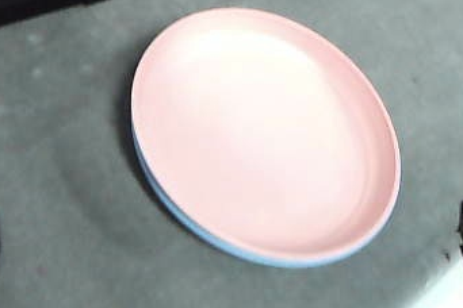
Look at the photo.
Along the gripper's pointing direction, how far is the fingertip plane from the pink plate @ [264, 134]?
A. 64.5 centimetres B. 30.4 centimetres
B
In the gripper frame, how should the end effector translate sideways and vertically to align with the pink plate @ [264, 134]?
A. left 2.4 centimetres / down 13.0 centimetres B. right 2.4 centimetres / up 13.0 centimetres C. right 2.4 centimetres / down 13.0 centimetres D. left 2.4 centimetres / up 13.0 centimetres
C
